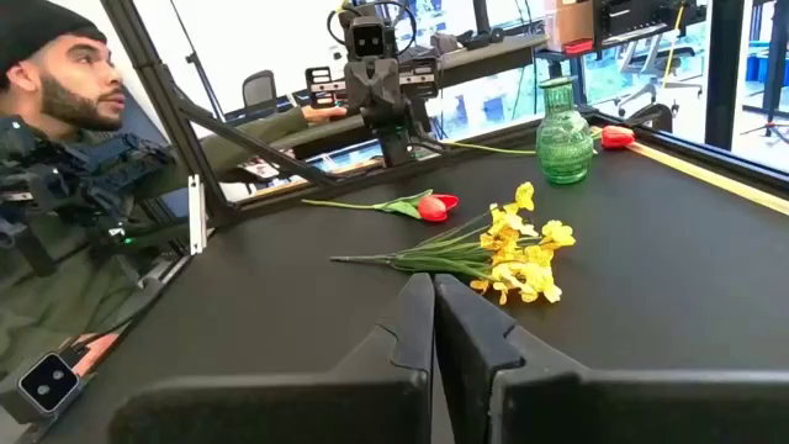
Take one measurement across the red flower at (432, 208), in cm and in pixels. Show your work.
Physical size ≈ 4.7 cm
Edge pixels: (418, 208), (453, 208)
Size in the image = 453 - 418 = 35 px
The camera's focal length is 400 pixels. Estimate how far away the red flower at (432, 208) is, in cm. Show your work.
Distance = focal length × physical size / size in the image = 400 × 4.7 / 35 = 53.7 cm
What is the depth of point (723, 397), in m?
0.035
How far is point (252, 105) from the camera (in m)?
2.899
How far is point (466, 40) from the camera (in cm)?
121.5
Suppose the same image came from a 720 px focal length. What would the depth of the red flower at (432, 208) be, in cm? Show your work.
Distance = focal length × physical size / size in the image = 720 × 4.7 / 35 = 96.7 cm
